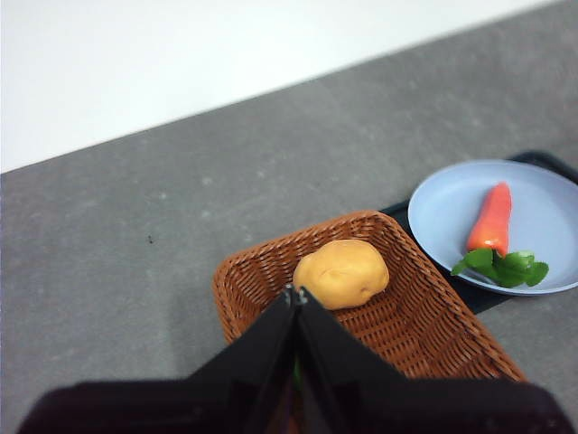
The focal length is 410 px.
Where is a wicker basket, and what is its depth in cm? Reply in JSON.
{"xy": [416, 325], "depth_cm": 38.3}
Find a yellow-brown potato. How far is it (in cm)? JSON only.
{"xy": [346, 271], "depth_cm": 37.4}
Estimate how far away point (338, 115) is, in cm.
69.2
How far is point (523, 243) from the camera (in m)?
0.455
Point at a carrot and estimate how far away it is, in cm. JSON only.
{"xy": [489, 234], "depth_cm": 41.8}
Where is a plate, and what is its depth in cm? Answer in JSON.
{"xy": [446, 202], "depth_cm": 50.9}
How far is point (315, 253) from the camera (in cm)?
39.7
